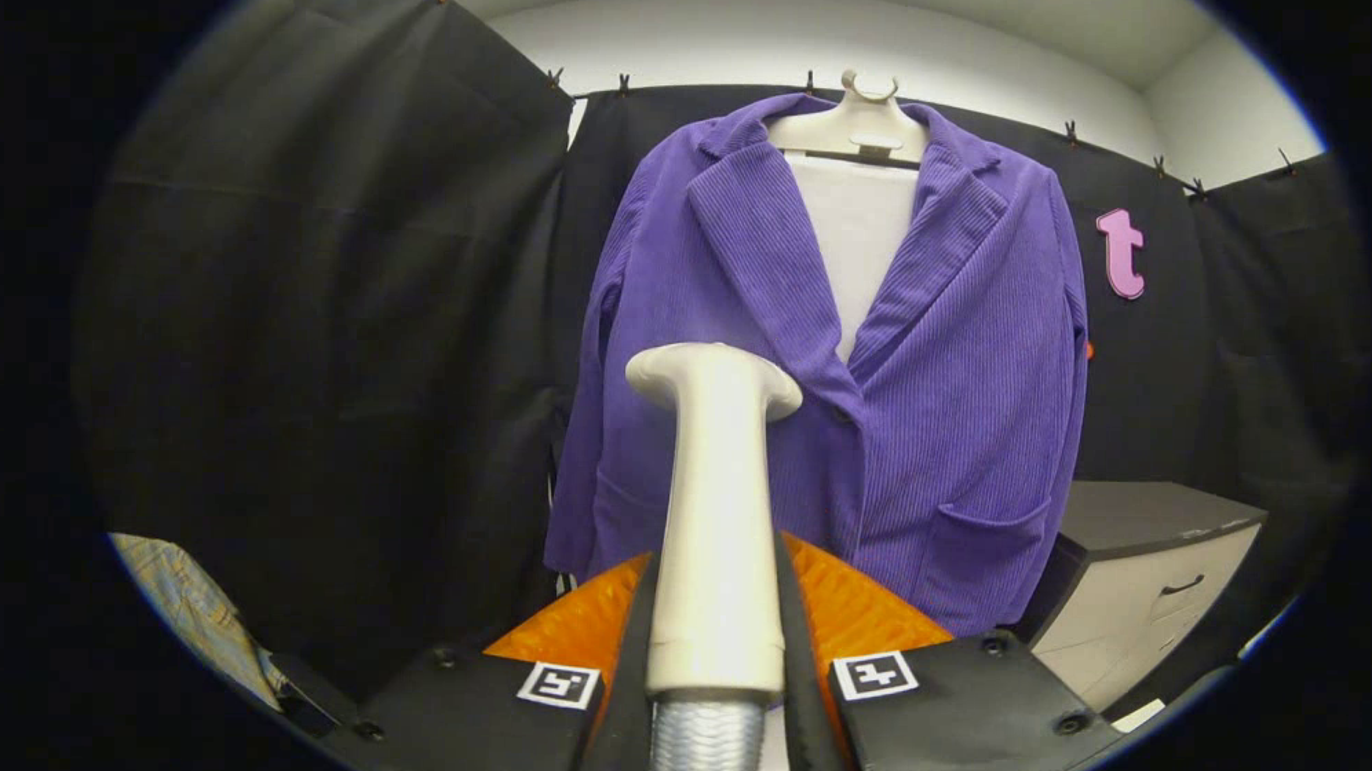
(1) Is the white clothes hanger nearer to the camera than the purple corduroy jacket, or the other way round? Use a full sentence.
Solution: Of the purple corduroy jacket and the white clothes hanger, nearest the camera position is the purple corduroy jacket.
